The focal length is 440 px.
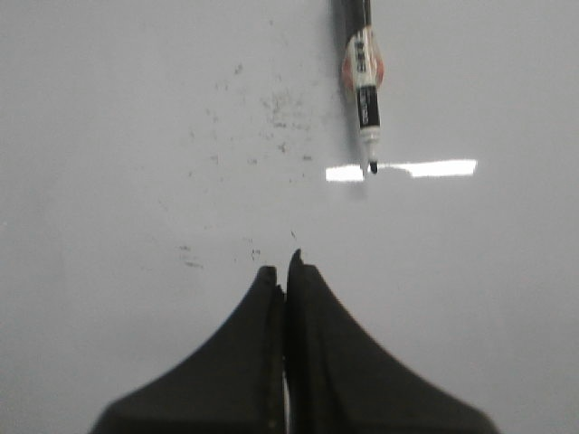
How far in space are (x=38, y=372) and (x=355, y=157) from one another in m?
0.281

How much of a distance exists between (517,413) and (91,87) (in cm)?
38.8

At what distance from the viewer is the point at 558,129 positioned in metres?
0.324

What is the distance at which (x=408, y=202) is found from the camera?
325 millimetres

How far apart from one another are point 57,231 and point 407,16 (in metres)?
0.300

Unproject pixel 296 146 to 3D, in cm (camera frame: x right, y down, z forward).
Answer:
(0.5, -3.9, 32.8)

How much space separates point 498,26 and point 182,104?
23.6 centimetres

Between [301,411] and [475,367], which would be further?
[475,367]

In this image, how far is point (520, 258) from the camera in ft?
1.059

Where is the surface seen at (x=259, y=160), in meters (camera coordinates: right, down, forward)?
(-0.023, -0.028, 0.328)

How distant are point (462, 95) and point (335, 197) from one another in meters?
0.118

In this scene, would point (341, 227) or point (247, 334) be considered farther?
point (341, 227)

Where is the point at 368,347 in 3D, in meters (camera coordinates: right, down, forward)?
(0.013, 0.025, 0.075)

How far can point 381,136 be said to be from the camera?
326 millimetres

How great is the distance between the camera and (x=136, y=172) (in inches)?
13.00

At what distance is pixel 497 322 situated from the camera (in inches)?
12.68

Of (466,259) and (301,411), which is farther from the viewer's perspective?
(466,259)

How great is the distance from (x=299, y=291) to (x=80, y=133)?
0.944 feet

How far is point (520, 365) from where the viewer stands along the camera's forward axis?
321 mm

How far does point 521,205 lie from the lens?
32.3 centimetres

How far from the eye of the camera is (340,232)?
326 millimetres
